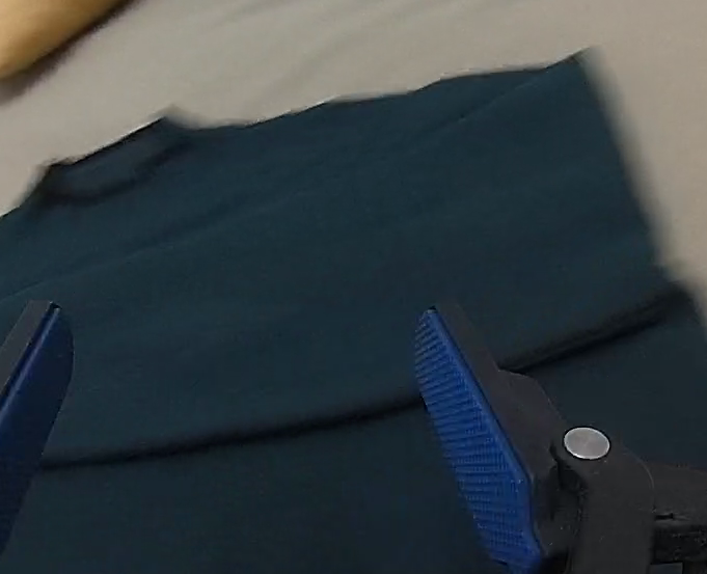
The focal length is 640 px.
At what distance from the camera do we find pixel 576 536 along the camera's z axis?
0.071 meters

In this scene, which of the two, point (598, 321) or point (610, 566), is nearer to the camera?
point (610, 566)

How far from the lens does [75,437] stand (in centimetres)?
27.8

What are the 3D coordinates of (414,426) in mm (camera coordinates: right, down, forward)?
(24, 54, 242)

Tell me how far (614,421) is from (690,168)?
0.132 metres

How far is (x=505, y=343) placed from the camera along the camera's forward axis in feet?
0.837

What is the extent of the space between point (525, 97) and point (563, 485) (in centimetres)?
29.2

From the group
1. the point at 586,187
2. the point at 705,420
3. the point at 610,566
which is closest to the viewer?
the point at 610,566

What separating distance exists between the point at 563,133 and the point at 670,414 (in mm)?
158

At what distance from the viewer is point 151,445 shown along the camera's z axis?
26.7cm

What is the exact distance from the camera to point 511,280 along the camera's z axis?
27.2 centimetres

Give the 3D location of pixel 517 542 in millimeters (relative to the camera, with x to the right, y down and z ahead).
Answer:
(22, 34, 77)

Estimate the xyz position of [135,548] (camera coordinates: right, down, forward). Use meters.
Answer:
(-0.083, 0.112, 0.238)

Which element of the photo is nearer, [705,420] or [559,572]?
[559,572]

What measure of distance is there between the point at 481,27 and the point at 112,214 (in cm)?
27.2

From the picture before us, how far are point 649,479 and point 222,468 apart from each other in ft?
0.670

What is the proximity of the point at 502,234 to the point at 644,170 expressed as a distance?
0.078 meters

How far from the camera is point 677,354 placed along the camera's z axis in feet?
0.748

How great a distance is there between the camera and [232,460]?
0.255 meters

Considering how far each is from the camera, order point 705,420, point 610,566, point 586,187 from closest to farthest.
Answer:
1. point 610,566
2. point 705,420
3. point 586,187

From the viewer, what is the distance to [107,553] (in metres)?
0.238

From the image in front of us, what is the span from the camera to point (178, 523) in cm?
24.1
